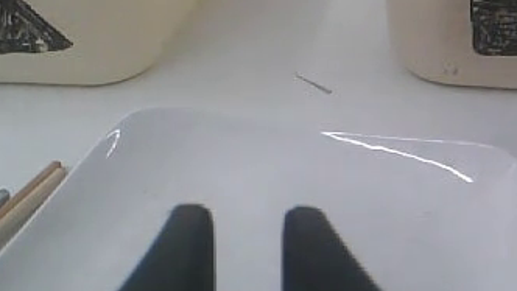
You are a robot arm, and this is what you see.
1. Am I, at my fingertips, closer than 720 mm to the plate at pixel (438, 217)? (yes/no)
Yes.
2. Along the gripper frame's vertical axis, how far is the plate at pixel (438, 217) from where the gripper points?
Down: 144 mm.
